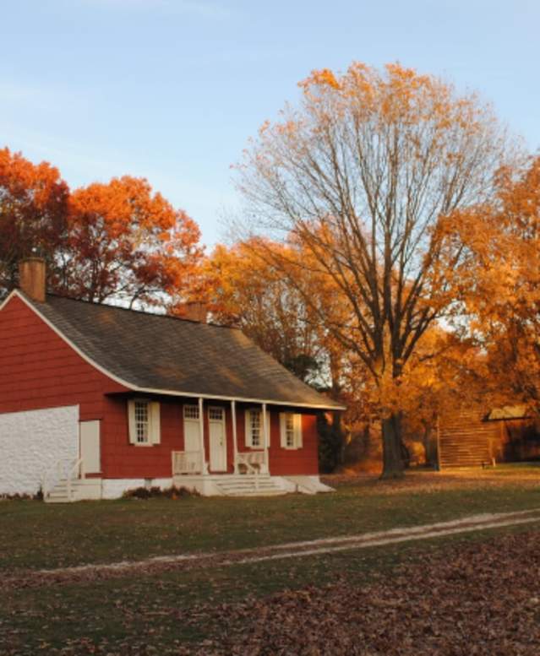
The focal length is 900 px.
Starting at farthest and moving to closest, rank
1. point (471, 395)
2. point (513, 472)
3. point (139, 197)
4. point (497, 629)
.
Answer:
point (139, 197) > point (513, 472) > point (471, 395) > point (497, 629)

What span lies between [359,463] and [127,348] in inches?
1019

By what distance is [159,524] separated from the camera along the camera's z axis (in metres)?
19.6

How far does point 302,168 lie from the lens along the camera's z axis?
33188mm

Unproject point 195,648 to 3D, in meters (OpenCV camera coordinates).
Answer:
(-0.68, 2.94, 8.28)

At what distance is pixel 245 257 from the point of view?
48.8 meters

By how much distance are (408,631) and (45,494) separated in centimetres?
2084

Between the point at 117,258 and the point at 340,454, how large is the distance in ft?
54.6

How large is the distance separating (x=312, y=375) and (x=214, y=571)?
36628 millimetres

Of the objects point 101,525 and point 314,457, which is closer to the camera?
point 101,525

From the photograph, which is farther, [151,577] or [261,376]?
[261,376]

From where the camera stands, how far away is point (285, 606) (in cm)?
988

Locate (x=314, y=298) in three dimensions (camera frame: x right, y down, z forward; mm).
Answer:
(2312, -1527, 46688)

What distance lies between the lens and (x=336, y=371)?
50312 mm

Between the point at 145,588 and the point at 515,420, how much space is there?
142 feet

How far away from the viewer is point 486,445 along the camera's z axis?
5122 cm

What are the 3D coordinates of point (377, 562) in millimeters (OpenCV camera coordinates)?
(1521, 3330, 12820)

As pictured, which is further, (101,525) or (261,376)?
(261,376)

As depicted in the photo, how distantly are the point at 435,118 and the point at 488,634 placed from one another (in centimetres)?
2557

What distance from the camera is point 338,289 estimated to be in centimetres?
4356

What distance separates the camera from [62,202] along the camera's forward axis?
46562 millimetres

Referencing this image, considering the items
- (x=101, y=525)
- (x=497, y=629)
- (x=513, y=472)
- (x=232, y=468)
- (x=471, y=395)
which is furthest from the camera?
(x=513, y=472)

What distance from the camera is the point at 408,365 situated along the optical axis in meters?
30.0
